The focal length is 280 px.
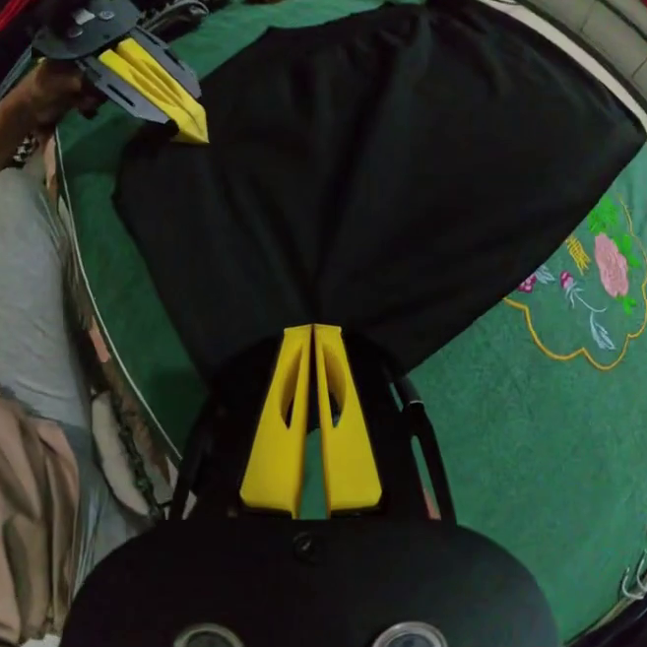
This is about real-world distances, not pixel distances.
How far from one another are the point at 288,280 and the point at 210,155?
0.16 meters

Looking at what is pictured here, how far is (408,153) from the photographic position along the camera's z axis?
227 mm

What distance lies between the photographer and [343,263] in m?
0.22

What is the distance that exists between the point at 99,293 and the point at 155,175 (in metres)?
0.14

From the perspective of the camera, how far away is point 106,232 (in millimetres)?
264

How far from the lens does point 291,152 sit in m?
0.24

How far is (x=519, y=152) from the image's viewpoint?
0.22 metres

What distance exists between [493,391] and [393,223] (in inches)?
6.70

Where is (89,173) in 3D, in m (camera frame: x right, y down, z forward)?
(-0.339, -0.223, 0.284)

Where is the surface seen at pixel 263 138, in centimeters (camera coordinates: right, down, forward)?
(-5.9, -18.7, 24.2)

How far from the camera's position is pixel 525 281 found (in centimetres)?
21.9

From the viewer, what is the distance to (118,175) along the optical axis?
268 millimetres

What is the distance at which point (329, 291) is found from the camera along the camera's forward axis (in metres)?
0.22

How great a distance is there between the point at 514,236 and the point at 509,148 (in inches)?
4.14

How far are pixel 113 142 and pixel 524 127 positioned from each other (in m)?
0.54

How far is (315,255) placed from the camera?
0.23 m

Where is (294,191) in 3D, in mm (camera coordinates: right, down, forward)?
(-25, -118, 232)

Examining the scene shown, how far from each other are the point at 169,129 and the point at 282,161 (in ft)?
0.52
